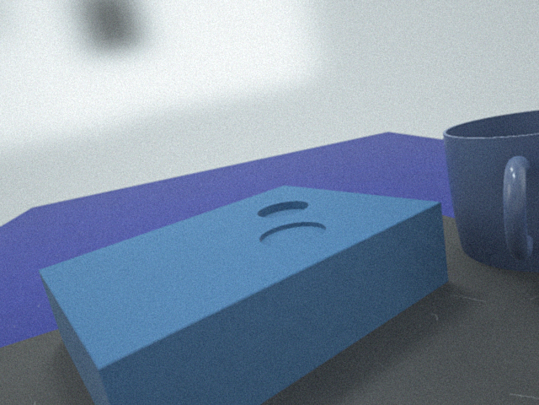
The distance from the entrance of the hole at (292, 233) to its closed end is 0.3 cm.
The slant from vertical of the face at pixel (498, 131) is 1°.
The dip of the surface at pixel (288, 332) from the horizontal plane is 90°.
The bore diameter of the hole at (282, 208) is 3.7 cm.
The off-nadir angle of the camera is 76°.
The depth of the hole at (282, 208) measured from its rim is 0.6 cm.
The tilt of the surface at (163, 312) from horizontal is 0°.
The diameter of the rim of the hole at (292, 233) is 3.9 cm.
